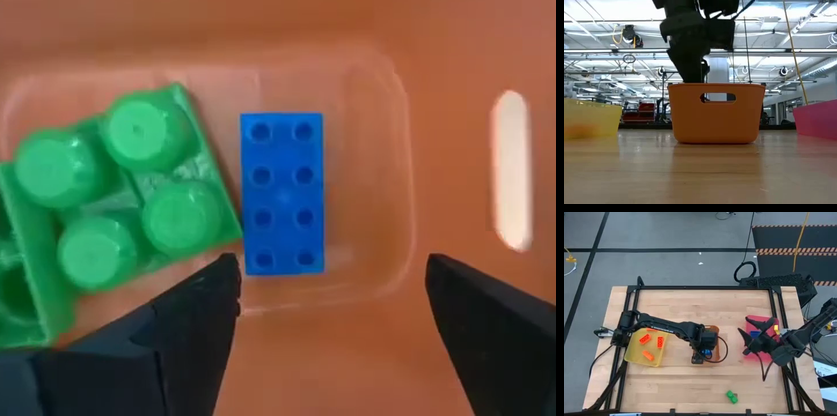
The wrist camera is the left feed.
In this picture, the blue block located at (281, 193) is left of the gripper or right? I'm going with left.
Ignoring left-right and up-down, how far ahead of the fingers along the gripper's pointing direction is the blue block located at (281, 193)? Roughly 26 millimeters.
